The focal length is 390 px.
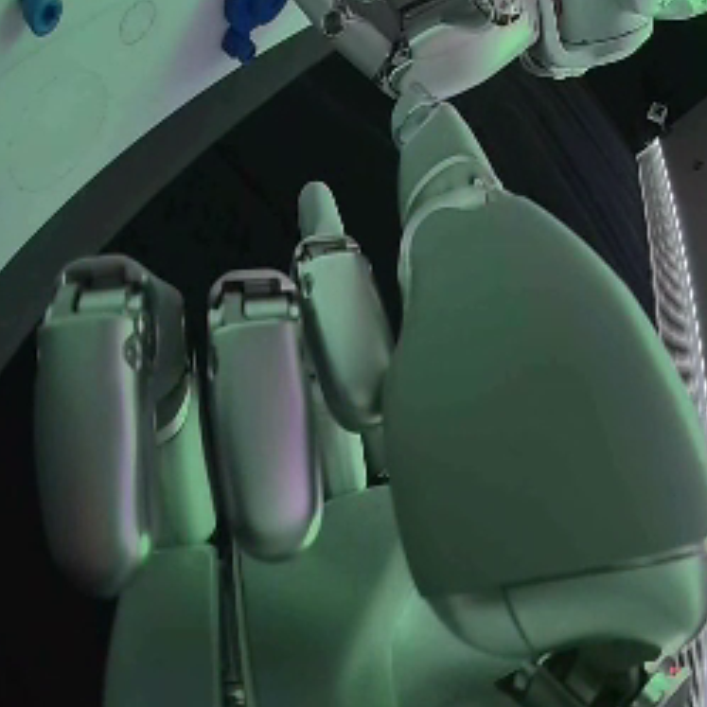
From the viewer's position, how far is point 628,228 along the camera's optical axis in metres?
1.87

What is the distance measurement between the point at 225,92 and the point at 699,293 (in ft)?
7.92

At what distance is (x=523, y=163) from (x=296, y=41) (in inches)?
48.69

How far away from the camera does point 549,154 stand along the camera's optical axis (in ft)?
4.71

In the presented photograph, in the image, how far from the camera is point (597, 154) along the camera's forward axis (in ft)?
5.92

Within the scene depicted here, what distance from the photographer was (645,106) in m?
2.14

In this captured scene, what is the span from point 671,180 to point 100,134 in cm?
318.5

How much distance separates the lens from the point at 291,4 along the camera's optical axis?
280mm

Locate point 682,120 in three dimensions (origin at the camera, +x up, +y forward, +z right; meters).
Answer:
(1.425, 2.058, 2.655)

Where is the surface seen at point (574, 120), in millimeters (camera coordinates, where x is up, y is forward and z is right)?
(1022, 1710, 1229)

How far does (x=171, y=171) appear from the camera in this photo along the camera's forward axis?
1.077ft

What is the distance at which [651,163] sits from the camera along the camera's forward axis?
2.24 metres

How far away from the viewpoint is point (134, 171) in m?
0.27

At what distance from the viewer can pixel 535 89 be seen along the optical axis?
1.49m

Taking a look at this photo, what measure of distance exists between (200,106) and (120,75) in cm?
12.8

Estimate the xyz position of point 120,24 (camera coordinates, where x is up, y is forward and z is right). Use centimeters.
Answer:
(12.4, 14.8, -12.7)
